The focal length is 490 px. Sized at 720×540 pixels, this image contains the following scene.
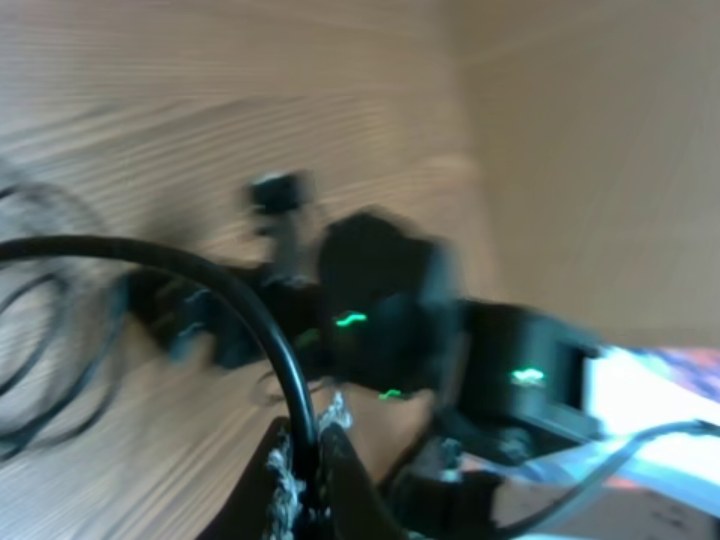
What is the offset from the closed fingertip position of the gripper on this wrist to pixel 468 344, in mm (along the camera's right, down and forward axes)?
(70, 8, 185)

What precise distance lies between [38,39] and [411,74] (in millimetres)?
656

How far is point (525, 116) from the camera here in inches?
37.05

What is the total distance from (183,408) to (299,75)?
0.417 meters

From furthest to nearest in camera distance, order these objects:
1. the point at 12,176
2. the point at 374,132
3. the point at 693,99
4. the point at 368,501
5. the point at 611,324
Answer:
the point at 611,324, the point at 693,99, the point at 374,132, the point at 12,176, the point at 368,501

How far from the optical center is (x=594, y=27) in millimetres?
849

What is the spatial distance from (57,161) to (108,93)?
7.8cm

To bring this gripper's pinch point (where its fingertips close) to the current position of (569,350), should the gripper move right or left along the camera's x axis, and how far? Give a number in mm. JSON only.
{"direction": "right", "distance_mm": 130}

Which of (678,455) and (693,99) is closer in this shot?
(678,455)

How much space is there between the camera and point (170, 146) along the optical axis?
42.6cm

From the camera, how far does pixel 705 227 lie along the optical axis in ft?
2.806

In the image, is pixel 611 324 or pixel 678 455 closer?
pixel 678 455

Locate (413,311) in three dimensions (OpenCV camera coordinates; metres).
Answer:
(0.025, 0.020, 0.239)

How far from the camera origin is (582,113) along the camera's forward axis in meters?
0.893

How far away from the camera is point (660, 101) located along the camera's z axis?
83.4cm

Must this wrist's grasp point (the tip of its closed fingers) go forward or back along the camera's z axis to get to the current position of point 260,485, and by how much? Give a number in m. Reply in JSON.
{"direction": "back", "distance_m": 0.030}

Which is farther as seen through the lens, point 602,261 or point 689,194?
point 602,261

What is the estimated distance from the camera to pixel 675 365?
0.940 meters

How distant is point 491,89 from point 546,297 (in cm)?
42.6

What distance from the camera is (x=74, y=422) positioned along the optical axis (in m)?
0.326

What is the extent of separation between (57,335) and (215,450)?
0.573 ft

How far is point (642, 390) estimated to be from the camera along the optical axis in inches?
11.73

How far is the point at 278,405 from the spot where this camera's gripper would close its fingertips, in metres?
0.424

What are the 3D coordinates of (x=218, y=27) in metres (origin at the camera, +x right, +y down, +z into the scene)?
(-0.149, -0.253, 0.496)

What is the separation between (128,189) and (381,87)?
19.84 inches

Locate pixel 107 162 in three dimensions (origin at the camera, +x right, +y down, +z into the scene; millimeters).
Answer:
(-203, -86, 373)

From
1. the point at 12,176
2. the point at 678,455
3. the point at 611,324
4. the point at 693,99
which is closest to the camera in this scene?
the point at 678,455
